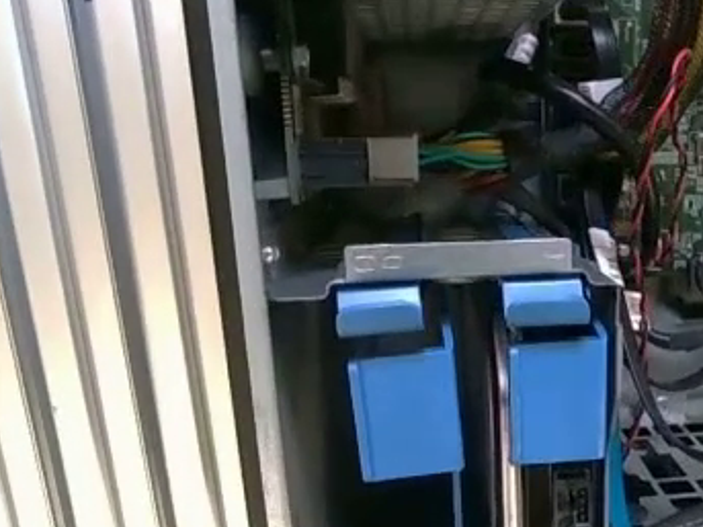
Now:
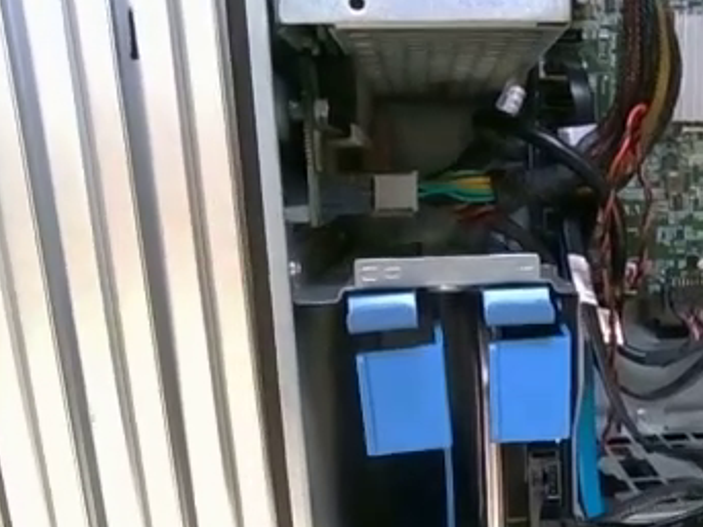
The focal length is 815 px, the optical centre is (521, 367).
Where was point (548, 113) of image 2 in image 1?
[564, 65]
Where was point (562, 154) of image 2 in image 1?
[586, 113]
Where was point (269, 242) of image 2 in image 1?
[235, 223]
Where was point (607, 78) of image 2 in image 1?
[631, 25]
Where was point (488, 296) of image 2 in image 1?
[509, 290]
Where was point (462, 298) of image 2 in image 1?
[473, 289]
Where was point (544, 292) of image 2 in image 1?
[576, 285]
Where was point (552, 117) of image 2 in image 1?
[569, 70]
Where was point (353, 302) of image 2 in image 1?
[344, 299]
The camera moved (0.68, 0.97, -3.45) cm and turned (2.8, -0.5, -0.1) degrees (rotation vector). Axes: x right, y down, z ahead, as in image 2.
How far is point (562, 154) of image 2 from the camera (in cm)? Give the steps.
Same point in image 1: (586, 113)
Lens distortion: small
With the camera's turn undone = (586, 113) rotated by (-2.8, 0.5, 0.1) degrees = (593, 156)
Shift in x = 593 - 562 = 31 px
Pixels from centre = 593 - 521 = 72 px
Depth = (focal length * move right - pixels from centre * move ahead) / shift = (815 * 0.68 - 72 * (-3.45)) / 31 = (554.2 - (-248.4)) / 31 = 802.6 / 31 = 25.9 cm
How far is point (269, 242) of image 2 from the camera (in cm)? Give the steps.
Same point in image 1: (235, 223)
Lens distortion: small
With the camera's turn undone = (235, 223) rotated by (-2.8, 0.5, 0.1) degrees = (245, 264)
Shift in x = 245 - 269 = -24 px
Pixels from centre = 245 - 521 = -276 px
Depth = (focal length * move right - pixels from centre * move ahead) / shift = (815 * 0.68 - (-276) * (-3.45)) / (-24) = (554.2 - 952.2) / (-24) = -398 / (-24) = 16.6 cm
